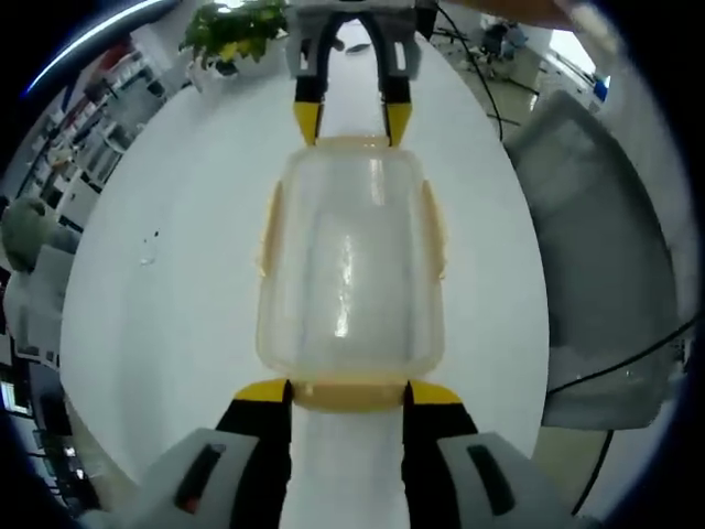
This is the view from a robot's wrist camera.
please estimate depth for the round white table at (165, 331)
Use centimetres.
Answer: 24.1
Distance of the surface at (512, 311) from the lens, in centimetres?
Answer: 20.8
Which one is more distant from the lens: the surface at (270, 141) or the latch at (348, 392)?
Answer: surface at (270, 141)
Checking: how far is the surface at (277, 131) from my camera right now, in centimetres?
Answer: 34.2
